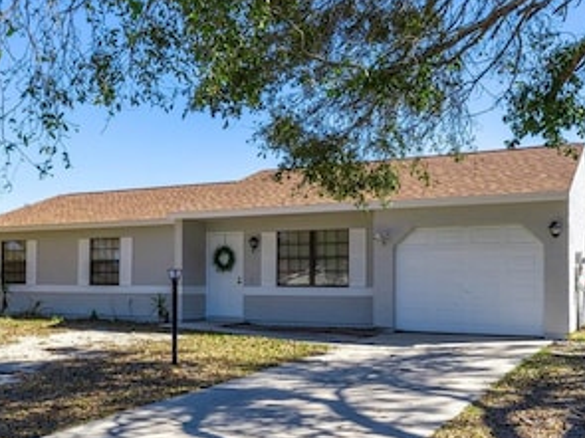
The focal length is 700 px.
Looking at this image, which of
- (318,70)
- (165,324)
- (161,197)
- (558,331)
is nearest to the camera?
(318,70)

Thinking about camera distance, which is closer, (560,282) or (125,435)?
(125,435)

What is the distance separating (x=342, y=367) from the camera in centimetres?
968

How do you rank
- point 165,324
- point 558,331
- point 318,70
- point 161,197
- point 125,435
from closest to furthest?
point 125,435
point 318,70
point 558,331
point 165,324
point 161,197

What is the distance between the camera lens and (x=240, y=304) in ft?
54.4

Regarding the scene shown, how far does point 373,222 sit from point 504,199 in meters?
2.61

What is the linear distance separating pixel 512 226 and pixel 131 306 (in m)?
9.24

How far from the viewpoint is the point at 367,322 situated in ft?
49.4

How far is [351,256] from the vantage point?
15.3 meters

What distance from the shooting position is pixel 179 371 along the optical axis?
9.23m

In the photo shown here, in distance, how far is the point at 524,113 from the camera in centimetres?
893

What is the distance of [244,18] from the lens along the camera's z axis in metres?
6.05

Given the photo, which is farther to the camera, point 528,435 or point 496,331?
point 496,331

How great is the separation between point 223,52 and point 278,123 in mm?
3638

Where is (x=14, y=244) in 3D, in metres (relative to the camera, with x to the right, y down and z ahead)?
(-8.18, 0.74, 19.59)

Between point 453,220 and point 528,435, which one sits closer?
point 528,435

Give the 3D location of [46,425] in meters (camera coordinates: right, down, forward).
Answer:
(-2.26, 1.90, 6.05)

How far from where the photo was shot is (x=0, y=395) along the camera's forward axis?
740 centimetres

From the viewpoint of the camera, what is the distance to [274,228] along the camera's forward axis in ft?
52.9

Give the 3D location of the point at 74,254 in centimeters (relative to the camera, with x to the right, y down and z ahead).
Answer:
(-602, 97, 1854)

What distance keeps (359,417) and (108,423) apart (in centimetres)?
237

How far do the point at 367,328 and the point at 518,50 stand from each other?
23.9 ft

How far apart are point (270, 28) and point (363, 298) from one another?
29.0 ft
